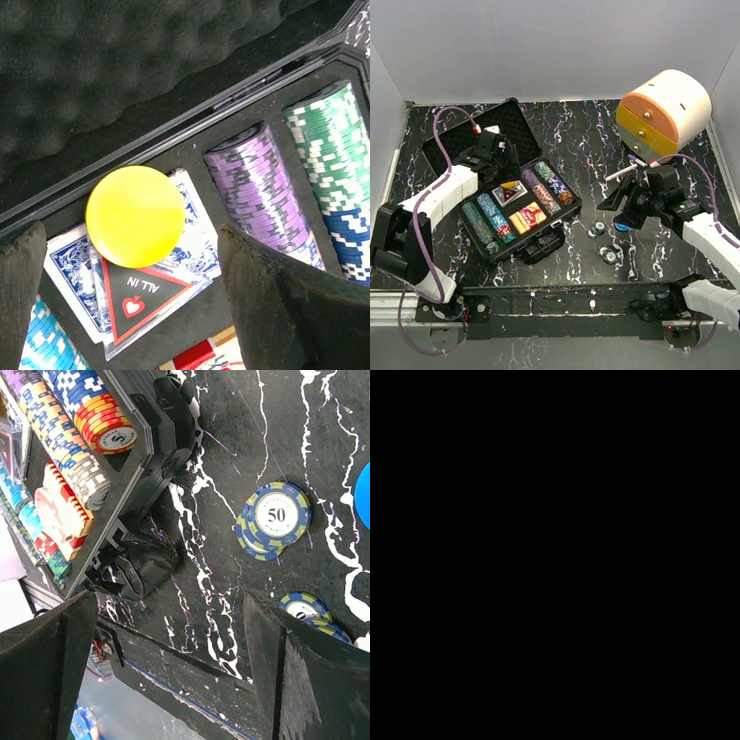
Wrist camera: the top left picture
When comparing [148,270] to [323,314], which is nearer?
[323,314]

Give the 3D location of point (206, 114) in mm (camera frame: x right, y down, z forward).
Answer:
(11, -37, 179)

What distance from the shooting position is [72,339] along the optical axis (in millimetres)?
183

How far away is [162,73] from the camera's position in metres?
0.167

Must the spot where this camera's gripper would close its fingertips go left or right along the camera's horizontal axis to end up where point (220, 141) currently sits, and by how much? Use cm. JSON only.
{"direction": "right", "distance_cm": 4.3}

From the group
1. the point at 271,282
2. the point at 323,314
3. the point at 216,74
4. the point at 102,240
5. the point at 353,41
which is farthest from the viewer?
the point at 353,41

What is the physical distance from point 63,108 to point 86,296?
3.90 inches

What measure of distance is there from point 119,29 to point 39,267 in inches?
4.22

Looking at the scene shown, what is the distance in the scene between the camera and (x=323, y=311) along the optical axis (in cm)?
7.0

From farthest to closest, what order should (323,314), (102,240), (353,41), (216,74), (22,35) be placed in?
(353,41) → (216,74) → (102,240) → (22,35) → (323,314)

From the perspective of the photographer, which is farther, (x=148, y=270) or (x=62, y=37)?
(x=148, y=270)

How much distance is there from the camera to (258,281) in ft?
0.338

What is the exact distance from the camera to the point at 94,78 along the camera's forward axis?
0.150 m

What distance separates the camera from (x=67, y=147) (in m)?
0.167

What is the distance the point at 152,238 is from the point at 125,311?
4.2cm

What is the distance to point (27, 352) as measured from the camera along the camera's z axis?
159 mm

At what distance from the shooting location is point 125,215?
16.0cm

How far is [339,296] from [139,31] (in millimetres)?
130

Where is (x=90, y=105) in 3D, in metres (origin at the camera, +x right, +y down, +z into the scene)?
(-0.046, -0.039, 0.158)

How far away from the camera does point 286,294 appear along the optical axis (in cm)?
8.5

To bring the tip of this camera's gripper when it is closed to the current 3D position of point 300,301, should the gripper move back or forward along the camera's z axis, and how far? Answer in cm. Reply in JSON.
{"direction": "back", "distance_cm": 6.9}

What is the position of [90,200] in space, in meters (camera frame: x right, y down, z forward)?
(-0.046, 0.008, 0.156)

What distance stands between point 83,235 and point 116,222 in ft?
0.072

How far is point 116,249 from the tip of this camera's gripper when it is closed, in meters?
0.019

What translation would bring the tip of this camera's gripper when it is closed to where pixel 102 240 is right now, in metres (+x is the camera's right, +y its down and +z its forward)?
(-0.016, 0.008, 0.010)

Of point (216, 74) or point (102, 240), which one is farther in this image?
point (216, 74)

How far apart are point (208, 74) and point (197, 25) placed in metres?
0.026
